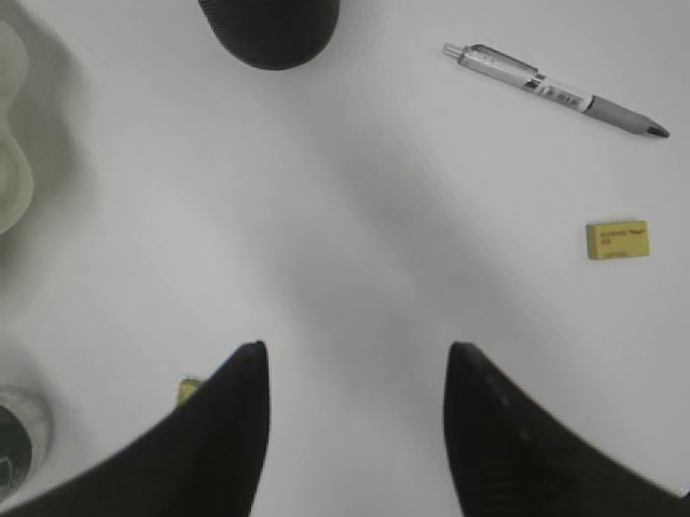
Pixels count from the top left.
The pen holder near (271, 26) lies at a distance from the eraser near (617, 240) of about 23.0 cm.
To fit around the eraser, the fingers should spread 2.1 cm.
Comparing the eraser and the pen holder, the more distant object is the eraser.
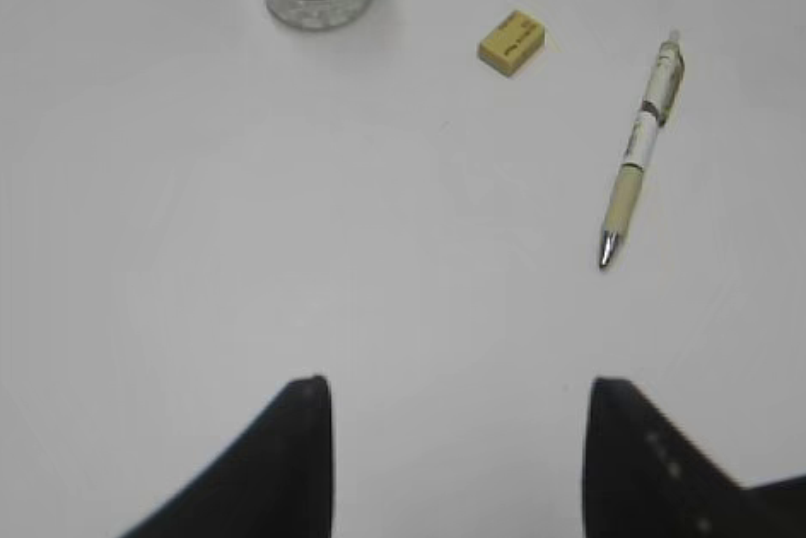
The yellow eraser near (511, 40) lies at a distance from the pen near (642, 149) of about 8.9 cm.
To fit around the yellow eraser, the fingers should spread 2.3 cm.
